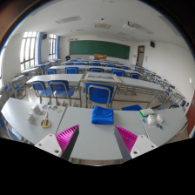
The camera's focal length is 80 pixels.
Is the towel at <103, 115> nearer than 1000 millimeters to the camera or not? yes
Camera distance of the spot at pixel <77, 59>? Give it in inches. ~149.1 inches
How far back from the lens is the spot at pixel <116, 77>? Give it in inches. ~53.5 inches
